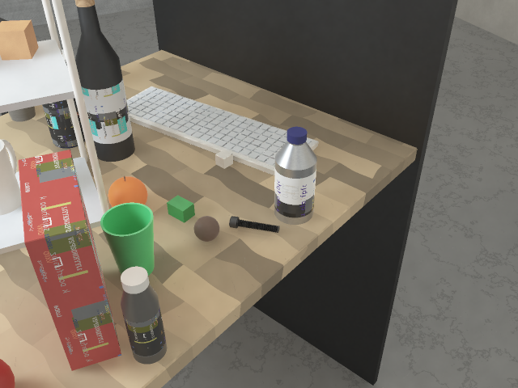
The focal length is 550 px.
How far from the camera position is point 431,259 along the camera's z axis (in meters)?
1.930

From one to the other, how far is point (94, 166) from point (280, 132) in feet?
1.309

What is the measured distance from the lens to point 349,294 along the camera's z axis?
4.639 feet

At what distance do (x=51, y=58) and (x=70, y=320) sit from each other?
41.7 centimetres

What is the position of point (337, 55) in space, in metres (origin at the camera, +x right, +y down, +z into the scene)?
(0.156, -0.274, 1.078)

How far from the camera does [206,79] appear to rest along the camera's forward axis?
51.28 inches

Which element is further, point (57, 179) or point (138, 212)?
point (138, 212)

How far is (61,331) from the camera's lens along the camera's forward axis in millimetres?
626

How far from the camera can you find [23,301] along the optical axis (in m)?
0.759

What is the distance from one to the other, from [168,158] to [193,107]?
0.168 m

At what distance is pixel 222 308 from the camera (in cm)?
74.7

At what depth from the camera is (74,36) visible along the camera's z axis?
359.5cm

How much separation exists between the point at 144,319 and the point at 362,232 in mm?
746

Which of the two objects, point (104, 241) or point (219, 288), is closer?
point (219, 288)

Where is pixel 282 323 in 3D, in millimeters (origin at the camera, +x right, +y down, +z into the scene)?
(74, 405, 1701)

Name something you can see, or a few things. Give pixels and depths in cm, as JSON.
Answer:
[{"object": "cup", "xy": [133, 243], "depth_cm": 73.6}, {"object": "ball", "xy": [206, 228], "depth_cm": 82.7}]

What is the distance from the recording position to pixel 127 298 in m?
0.616
